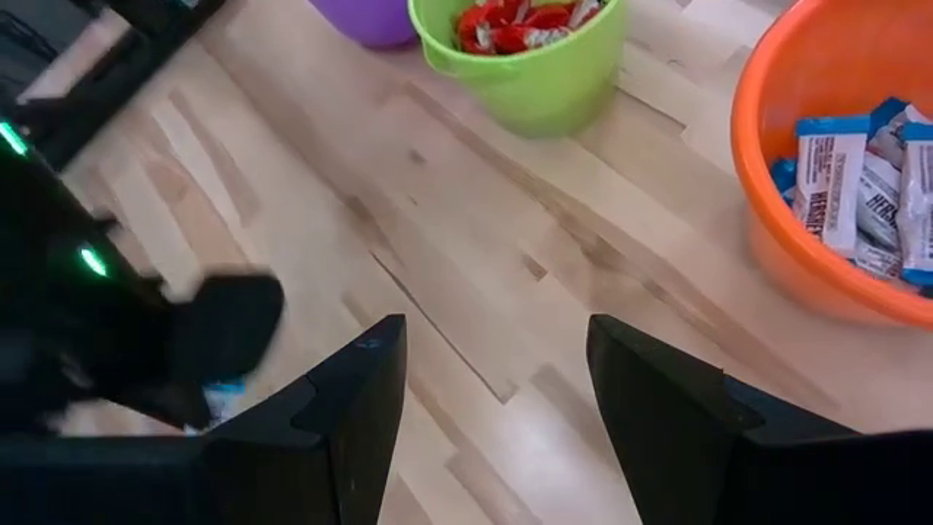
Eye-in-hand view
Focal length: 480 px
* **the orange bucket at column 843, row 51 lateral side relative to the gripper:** Right
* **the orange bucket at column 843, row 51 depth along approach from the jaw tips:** 0.159 m
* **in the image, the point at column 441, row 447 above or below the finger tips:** Below
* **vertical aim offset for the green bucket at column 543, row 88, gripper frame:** Up: 0.053 m
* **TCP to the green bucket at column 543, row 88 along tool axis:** 0.217 m
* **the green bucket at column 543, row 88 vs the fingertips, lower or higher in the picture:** Higher
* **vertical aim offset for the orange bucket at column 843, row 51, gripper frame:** Up: 0.071 m
